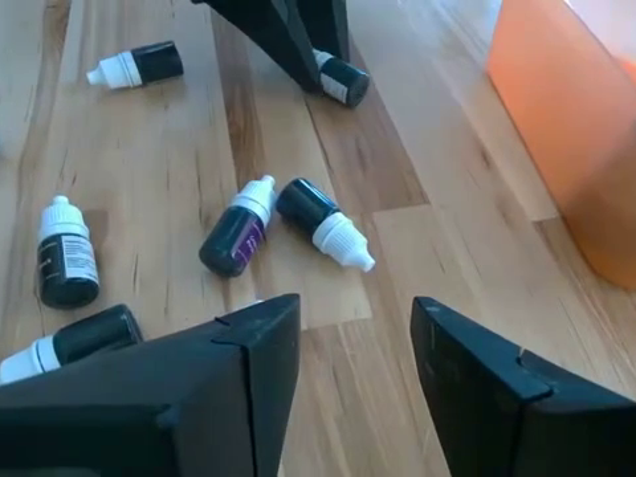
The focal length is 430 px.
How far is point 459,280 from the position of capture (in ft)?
0.592

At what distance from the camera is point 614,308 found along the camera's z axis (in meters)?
0.177

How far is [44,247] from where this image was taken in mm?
159

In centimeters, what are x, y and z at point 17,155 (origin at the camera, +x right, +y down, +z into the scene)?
(-14.4, -4.0, 20.5)

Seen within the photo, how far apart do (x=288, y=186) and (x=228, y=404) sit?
0.136 meters

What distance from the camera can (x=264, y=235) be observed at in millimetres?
187

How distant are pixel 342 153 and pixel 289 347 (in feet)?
0.485

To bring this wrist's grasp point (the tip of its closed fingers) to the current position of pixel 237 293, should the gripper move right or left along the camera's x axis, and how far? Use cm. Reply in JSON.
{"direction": "left", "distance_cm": 4.3}

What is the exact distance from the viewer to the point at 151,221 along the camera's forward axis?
0.615ft

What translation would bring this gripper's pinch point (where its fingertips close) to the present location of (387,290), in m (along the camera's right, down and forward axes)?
(0.017, 0.002, 0.066)

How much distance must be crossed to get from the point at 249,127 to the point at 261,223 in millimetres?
74

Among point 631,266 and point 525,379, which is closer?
point 525,379

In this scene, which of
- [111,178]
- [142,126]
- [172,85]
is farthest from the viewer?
[172,85]

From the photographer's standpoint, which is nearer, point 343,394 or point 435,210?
point 343,394

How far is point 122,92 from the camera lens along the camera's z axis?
236 millimetres

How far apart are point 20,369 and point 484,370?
5.48 inches

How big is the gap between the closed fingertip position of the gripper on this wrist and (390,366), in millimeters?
58

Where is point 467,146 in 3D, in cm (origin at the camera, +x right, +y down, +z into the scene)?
(7.9, -4.9, 22.8)

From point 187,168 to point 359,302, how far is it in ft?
0.343

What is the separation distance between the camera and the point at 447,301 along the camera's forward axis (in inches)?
6.86

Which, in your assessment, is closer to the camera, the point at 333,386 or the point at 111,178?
the point at 333,386

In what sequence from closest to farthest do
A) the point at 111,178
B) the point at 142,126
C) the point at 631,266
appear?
the point at 631,266 → the point at 111,178 → the point at 142,126

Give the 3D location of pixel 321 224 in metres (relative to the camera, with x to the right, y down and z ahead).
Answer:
(0.001, -0.006, 0.174)

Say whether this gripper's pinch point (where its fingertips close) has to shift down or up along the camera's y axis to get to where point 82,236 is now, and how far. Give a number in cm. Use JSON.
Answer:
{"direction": "up", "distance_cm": 2.0}

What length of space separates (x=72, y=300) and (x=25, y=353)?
0.080 ft

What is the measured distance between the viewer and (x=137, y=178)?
7.93 inches

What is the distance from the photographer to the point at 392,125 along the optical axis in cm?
23.4
